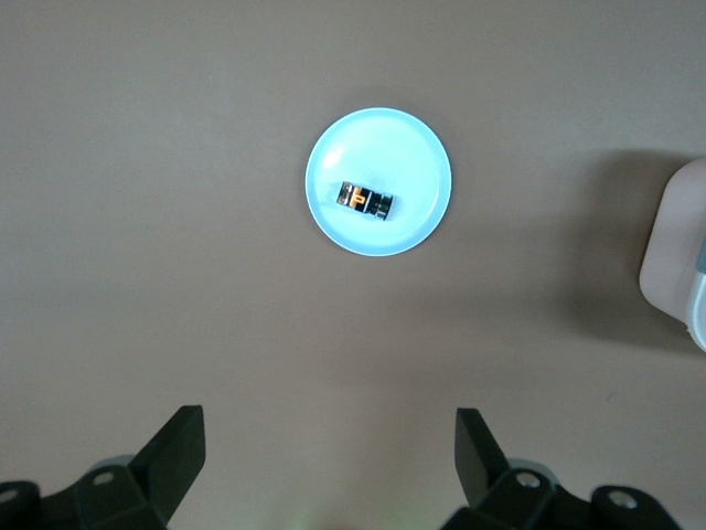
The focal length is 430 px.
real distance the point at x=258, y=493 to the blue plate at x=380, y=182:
20.1 inches
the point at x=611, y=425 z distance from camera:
24.4 inches
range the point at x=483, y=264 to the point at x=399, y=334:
5.9 inches
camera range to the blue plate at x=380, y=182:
22.0 inches
